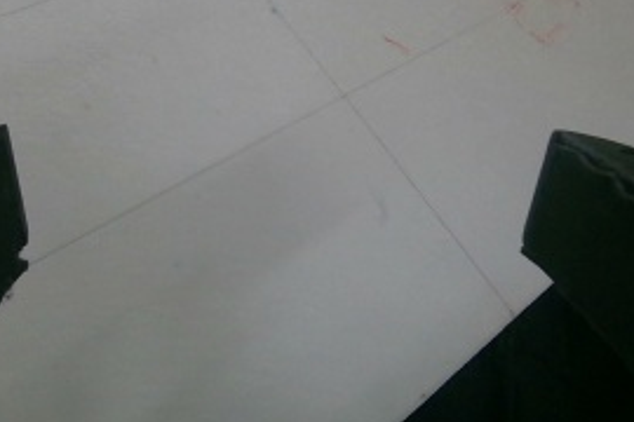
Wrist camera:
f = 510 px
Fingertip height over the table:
7 centimeters
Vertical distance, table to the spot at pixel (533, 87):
0 centimeters
